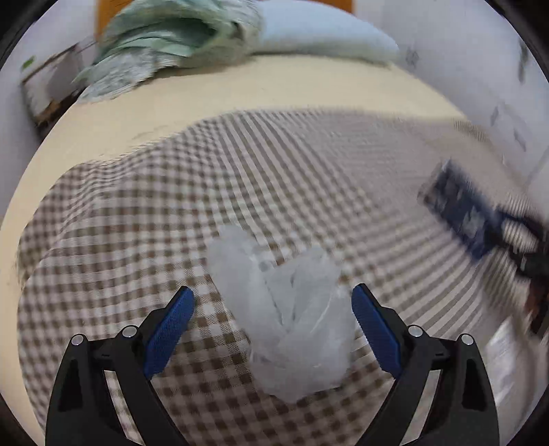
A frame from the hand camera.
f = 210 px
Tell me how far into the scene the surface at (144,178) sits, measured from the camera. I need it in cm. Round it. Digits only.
16

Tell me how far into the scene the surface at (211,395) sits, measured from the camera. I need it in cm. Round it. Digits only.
9

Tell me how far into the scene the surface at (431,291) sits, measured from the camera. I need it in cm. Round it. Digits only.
14

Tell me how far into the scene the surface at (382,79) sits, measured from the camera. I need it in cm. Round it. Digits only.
53

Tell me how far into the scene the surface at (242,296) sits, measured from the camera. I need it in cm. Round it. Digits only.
13

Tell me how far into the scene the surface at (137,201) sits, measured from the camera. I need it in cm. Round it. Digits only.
15

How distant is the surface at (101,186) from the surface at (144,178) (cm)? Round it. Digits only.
6

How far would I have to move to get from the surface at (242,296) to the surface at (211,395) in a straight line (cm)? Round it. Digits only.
7

